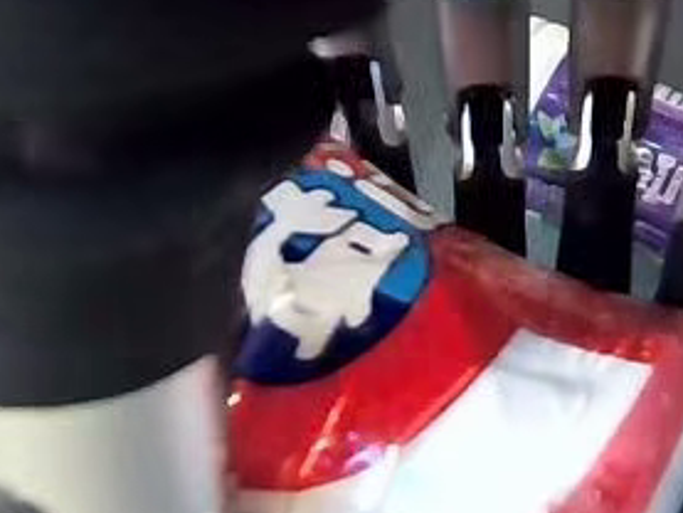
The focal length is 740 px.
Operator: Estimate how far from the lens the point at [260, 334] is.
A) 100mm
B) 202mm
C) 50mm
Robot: A
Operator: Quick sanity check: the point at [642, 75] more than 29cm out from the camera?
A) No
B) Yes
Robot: A
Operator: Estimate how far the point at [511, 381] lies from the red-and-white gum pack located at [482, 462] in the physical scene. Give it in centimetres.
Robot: 1.1cm
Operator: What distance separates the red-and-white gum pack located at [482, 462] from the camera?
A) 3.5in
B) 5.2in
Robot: A
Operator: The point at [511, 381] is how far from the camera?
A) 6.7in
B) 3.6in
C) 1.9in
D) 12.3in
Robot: B
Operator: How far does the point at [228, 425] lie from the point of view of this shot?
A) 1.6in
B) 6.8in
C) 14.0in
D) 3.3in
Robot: D
